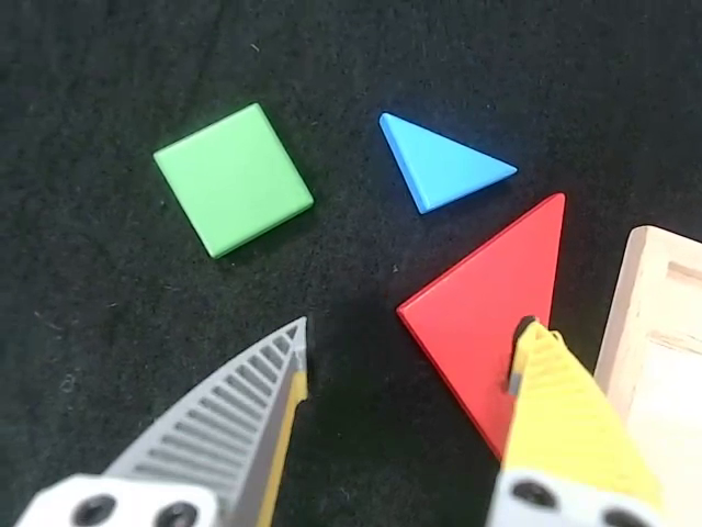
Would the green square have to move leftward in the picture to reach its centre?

no

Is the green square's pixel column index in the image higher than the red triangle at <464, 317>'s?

no

